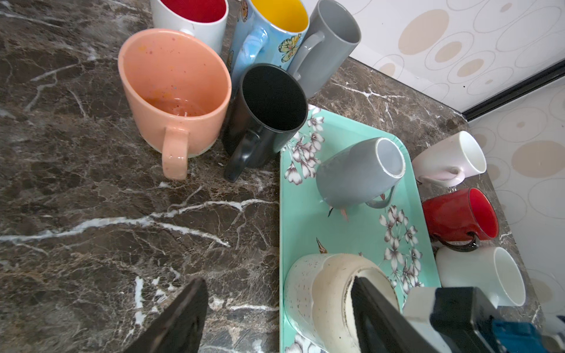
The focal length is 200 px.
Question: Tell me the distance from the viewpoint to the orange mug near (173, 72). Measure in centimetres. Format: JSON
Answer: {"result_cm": 21.4}

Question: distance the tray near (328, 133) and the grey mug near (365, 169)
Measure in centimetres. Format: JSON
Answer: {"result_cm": 14.0}

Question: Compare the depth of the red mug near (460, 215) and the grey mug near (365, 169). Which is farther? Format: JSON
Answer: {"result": "red mug"}

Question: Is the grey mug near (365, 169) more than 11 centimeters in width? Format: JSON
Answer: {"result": false}

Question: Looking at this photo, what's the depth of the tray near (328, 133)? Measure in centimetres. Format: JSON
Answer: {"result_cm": 36.2}

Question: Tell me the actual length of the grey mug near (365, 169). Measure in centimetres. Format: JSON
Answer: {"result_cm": 11.7}

